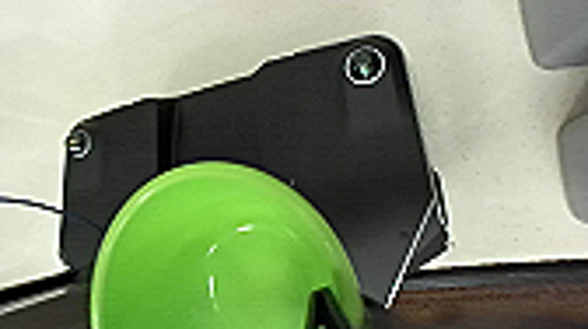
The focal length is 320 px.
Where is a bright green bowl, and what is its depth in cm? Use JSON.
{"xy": [222, 257], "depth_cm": 17.1}
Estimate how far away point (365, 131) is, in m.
0.43
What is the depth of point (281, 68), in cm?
48.3
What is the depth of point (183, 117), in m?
0.59
